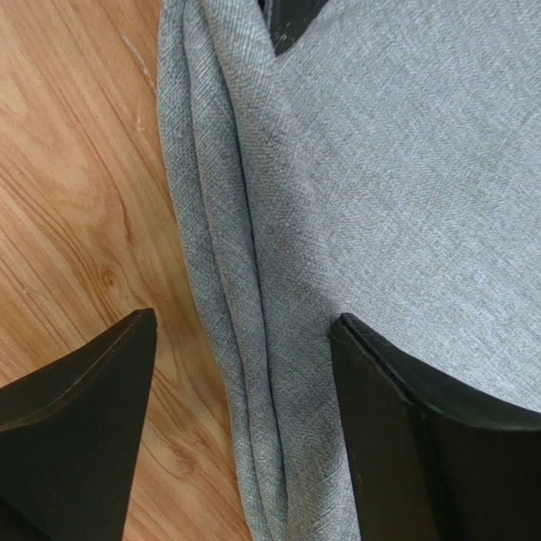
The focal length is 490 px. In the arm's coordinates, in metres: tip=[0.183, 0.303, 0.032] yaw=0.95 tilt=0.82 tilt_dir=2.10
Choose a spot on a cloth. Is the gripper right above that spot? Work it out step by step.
Cloth: pixel (448, 173)
Going straight down, the gripper lands at: (239, 323)
Offset right in the picture ≈ 0.092 m
Offset up in the picture ≈ 0.047 m
Picture right, in the arm's axes = (cos(yaw), sin(yaw)) = (cos(0.95), sin(0.95)) = (0.582, 0.813)
Picture up, in the arm's axes = (-sin(yaw), cos(yaw)) = (-0.813, 0.582)
Move = offset right × picture right + offset up × picture up = 0.092 × (0.582, 0.813) + 0.047 × (-0.813, 0.582) = (0.015, 0.102) m
New position = tip + move = (0.183, 0.303) + (0.015, 0.102) = (0.198, 0.405) m
Length of the move = √(0.015² + 0.102²) = 0.103 m
Lined up (within 0.02 m)? 0.103 ≥ 0.02, so no
